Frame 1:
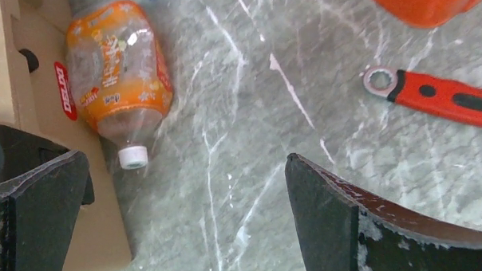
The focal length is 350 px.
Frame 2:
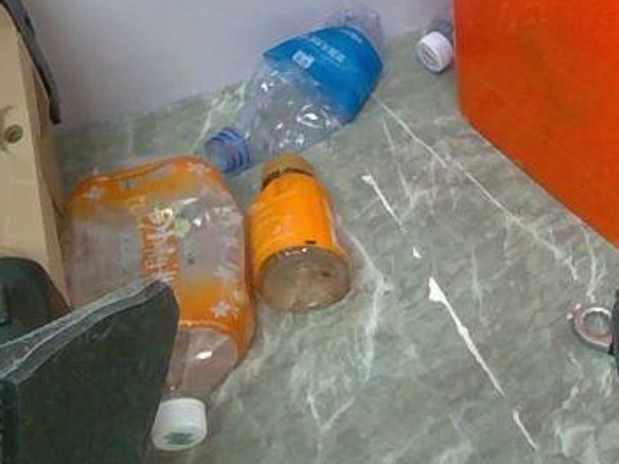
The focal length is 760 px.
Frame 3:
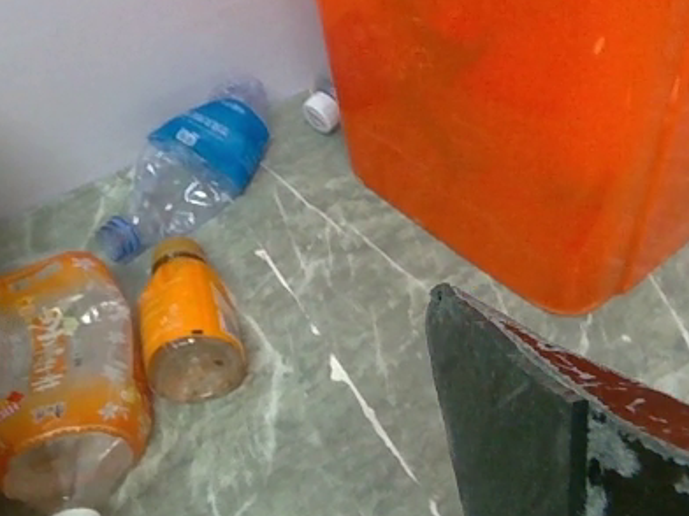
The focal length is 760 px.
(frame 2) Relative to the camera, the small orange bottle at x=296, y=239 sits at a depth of 48.0 centimetres.
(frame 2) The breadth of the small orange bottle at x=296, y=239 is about 5.9 centimetres.
